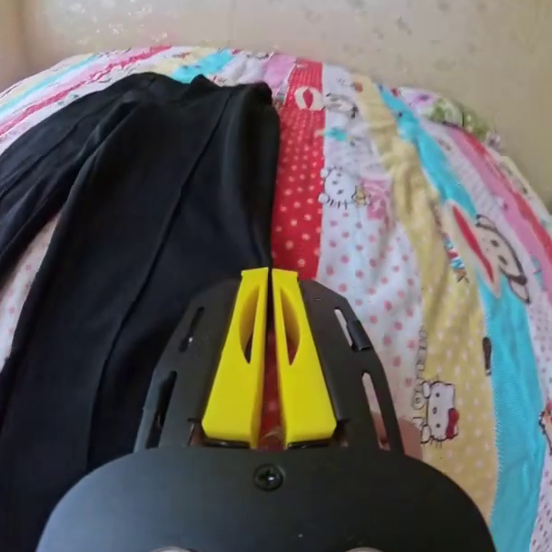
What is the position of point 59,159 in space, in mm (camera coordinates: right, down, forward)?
(-309, -169, 260)

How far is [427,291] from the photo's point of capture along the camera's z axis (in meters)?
0.256

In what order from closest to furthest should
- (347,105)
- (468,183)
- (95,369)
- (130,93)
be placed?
(95,369) < (130,93) < (468,183) < (347,105)

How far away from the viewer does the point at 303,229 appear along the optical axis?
27.3 cm

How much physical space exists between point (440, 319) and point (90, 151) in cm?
48.1

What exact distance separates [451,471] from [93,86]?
104.2cm

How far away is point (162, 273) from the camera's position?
203 mm

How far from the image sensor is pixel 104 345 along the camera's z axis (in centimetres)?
16.1

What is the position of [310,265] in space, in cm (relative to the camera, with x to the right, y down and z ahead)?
(3.4, -1.0, 24.7)

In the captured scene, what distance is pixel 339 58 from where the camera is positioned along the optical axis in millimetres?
903

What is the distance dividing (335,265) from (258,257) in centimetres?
8.3

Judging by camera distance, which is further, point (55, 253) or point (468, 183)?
point (468, 183)

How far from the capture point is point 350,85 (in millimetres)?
774

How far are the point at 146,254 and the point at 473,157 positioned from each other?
945 millimetres

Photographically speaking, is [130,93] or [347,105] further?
[347,105]

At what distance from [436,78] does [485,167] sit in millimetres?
652

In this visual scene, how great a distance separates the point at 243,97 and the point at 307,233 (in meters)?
0.339

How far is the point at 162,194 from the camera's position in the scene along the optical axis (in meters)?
0.259

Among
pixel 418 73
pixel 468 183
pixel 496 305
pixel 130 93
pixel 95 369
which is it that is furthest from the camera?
pixel 418 73

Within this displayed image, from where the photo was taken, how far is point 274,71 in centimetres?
74.1

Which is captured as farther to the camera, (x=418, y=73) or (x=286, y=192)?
(x=418, y=73)

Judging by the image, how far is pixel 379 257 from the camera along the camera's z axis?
0.264 m

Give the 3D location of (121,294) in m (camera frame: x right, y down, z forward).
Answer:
(-0.128, 0.015, 0.187)
